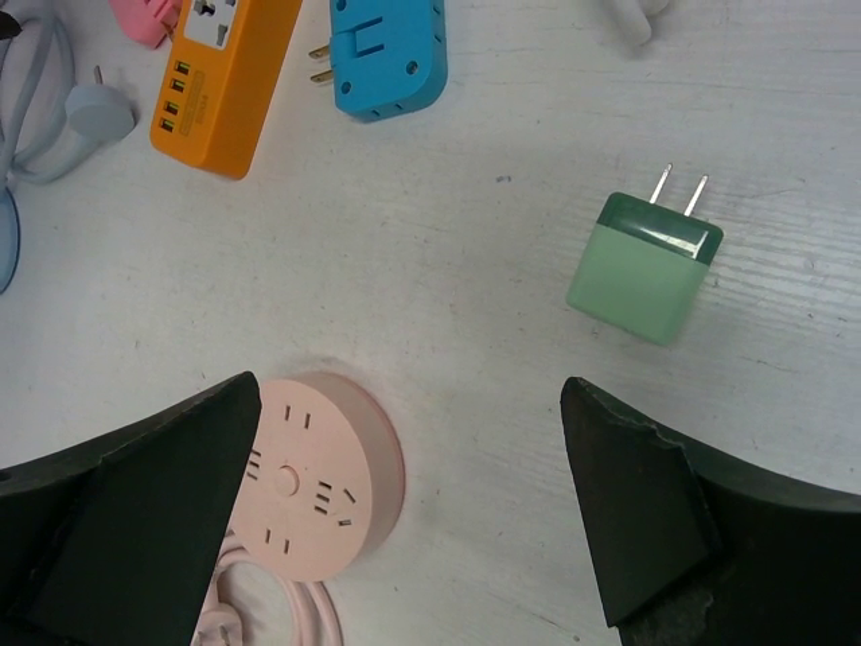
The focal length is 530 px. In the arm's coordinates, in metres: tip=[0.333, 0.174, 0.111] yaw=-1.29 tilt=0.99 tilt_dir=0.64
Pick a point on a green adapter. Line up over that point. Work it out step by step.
Green adapter: at (647, 259)
Spot straight below the gripper: (516, 371)
Error right in the picture ≈ 0.056 m
Error up in the picture ≈ 0.043 m
Picture right, in the arm's axes = (cos(yaw), sin(yaw)) = (cos(-1.29), sin(-1.29)) = (0.277, -0.961)
Picture up, in the arm's axes = (-sin(yaw), cos(yaw)) = (0.961, 0.277)
Move = error right × picture right + error up × picture up = 0.056 × (0.277, -0.961) + 0.043 × (0.961, 0.277) = (0.057, -0.042) m
Goal = tip + move = (0.333, 0.174) + (0.057, -0.042) = (0.390, 0.132) m
Distance to move = √(0.057² + (-0.042)²) = 0.071 m
Already lined up (within 0.02 m)? 0.071 ≥ 0.02, so no
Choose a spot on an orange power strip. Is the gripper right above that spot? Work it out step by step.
Orange power strip: at (232, 43)
Spot straight below the gripper: (516, 371)
Error right in the picture ≈ -0.136 m
Error up in the picture ≈ 0.161 m
Picture right, in the arm's axes = (cos(yaw), sin(yaw)) = (cos(-1.29), sin(-1.29)) = (0.277, -0.961)
Picture up, in the arm's axes = (-sin(yaw), cos(yaw)) = (0.961, 0.277)
Move = error right × picture right + error up × picture up = -0.136 × (0.277, -0.961) + 0.161 × (0.961, 0.277) = (0.117, 0.175) m
Goal = tip + move = (0.333, 0.174) + (0.117, 0.175) = (0.450, 0.349) m
Distance to move = √(0.117² + 0.175²) = 0.211 m
Lined up (within 0.02 m)? 0.211 ≥ 0.02, so no
